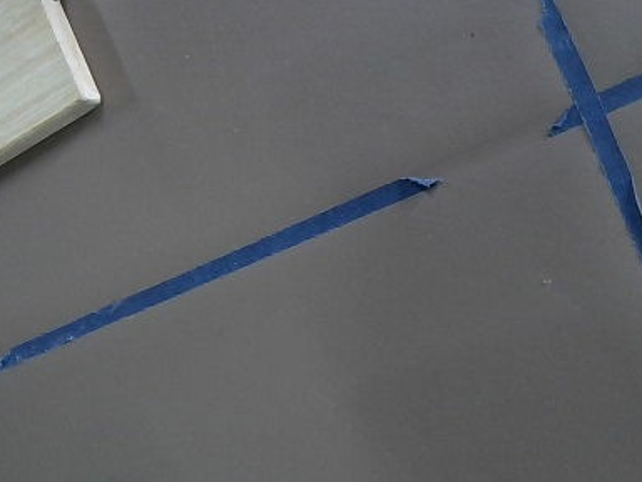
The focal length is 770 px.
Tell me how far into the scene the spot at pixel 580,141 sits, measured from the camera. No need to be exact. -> 34 cm.
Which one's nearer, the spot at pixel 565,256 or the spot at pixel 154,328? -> The spot at pixel 565,256.
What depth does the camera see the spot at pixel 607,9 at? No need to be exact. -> 34 cm.
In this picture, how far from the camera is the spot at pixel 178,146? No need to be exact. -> 40 cm.
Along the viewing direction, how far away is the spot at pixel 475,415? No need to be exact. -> 37 cm.
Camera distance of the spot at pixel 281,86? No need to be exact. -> 38 cm.
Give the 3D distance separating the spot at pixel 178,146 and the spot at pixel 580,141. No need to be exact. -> 20 cm.
